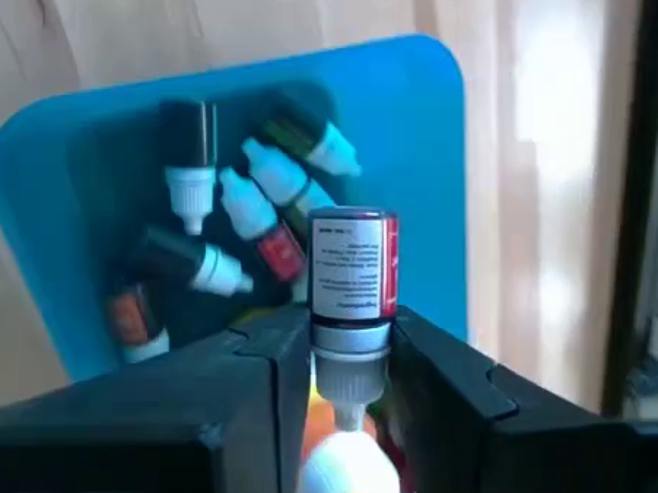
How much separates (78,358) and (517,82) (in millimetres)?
228

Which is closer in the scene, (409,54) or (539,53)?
(409,54)

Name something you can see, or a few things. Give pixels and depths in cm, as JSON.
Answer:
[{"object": "small food coloring bottle", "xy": [352, 276], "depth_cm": 9.0}, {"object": "white cap", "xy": [352, 467], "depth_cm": 13.1}]

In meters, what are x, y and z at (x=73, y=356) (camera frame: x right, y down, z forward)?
(-0.096, 0.041, 0.173)

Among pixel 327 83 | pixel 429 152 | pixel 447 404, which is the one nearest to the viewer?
pixel 447 404

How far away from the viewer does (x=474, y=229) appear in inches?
9.81

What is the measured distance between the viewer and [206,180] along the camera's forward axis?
15.2 centimetres

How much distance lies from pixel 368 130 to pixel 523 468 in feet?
0.54

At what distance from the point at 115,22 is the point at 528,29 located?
18.1cm

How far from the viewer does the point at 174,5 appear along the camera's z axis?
0.507 ft

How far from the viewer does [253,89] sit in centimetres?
17.1

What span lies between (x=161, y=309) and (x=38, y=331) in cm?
4.5

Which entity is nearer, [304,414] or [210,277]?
[304,414]

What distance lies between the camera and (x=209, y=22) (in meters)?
0.16

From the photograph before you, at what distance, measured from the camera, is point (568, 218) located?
28.0 cm

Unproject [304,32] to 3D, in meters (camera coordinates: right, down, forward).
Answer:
(-0.009, -0.081, 0.177)

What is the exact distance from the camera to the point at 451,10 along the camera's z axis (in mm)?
202

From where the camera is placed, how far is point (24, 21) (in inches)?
5.43
